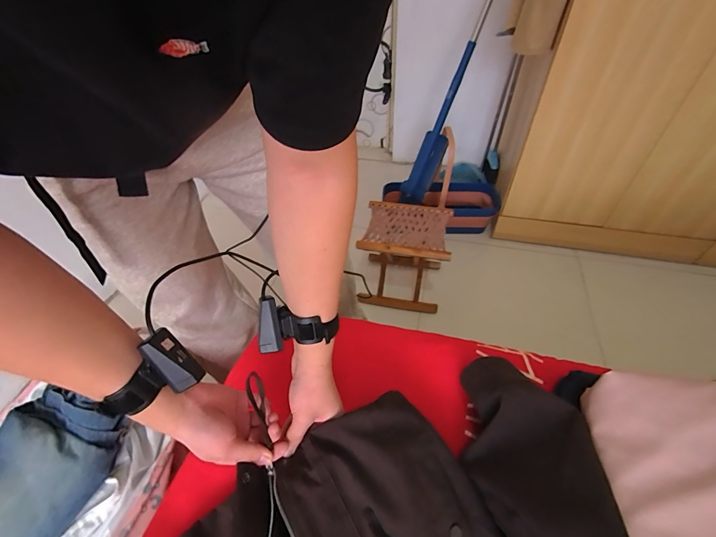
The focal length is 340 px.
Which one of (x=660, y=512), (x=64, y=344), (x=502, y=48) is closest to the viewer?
(x=64, y=344)

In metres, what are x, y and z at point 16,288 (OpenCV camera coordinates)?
(-0.290, 0.017, 0.286)

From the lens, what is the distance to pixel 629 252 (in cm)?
136.6

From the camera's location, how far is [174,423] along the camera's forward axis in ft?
1.249

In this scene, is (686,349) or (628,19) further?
(686,349)

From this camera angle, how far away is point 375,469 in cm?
41.1

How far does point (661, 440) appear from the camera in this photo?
387 mm

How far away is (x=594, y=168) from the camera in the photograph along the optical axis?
3.533 feet

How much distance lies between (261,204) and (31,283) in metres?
0.372

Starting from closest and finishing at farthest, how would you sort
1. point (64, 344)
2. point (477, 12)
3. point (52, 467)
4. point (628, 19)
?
point (64, 344) < point (52, 467) < point (628, 19) < point (477, 12)

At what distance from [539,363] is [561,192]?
83.7 cm

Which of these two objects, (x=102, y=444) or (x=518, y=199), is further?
(x=518, y=199)

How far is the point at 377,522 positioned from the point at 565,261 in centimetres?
126.8

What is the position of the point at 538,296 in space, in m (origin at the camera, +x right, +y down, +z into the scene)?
(0.670, 0.105, 1.250)

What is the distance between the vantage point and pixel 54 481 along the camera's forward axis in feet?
1.661

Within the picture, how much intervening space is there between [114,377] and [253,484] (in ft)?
0.666

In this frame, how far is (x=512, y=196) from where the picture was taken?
1.307 metres

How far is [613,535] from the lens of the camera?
0.336 m

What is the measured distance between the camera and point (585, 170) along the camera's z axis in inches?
42.89

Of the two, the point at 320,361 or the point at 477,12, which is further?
the point at 477,12

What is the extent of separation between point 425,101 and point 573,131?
661 mm

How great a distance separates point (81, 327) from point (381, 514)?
378 millimetres

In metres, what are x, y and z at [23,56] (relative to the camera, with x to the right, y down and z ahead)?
(-0.188, -0.120, 0.190)
